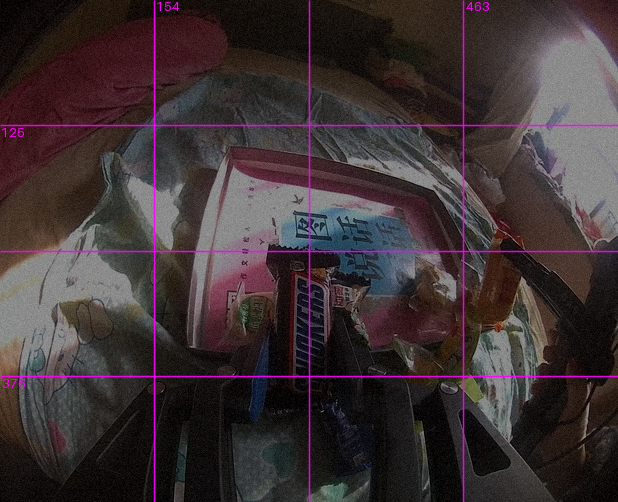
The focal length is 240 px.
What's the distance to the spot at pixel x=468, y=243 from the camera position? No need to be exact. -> That's 314 mm.
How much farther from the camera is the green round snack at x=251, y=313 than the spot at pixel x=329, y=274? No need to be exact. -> by 24 mm
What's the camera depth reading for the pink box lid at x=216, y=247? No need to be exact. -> That's 197 mm.
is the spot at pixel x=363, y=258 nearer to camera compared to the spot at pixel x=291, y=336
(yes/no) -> no
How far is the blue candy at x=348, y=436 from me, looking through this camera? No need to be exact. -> Its depth is about 124 mm.
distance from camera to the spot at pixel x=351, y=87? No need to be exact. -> The camera is 861 mm from the spot at pixel x=351, y=87.
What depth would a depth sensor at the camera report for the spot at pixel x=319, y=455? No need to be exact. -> 127 mm.
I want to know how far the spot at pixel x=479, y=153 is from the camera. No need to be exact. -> The depth is 1216 mm.
